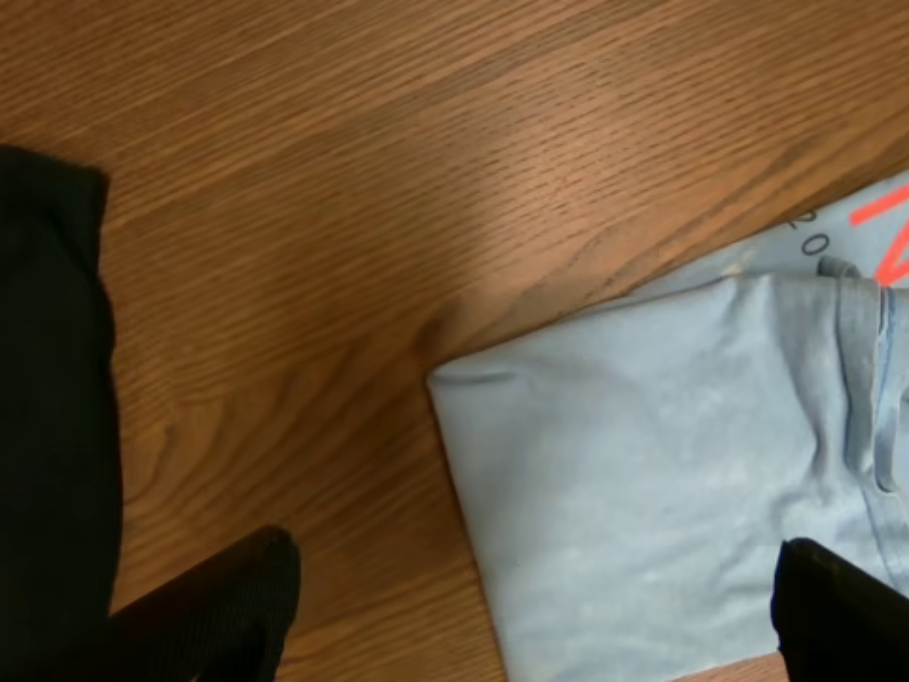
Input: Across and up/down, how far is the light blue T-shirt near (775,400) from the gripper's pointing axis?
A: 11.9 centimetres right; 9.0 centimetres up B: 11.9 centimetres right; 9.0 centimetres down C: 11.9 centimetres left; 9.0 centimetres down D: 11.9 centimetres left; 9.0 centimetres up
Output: B
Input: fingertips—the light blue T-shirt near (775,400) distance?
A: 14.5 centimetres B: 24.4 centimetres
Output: B
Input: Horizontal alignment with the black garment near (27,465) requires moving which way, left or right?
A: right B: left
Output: B
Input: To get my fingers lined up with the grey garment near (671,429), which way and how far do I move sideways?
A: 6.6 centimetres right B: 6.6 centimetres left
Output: A
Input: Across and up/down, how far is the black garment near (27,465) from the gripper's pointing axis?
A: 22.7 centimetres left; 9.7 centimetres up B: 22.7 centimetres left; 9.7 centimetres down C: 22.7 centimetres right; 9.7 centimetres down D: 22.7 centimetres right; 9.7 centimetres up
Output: B
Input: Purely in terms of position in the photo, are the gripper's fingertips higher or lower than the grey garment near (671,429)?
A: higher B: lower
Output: B
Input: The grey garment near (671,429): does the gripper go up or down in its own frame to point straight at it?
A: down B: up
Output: A
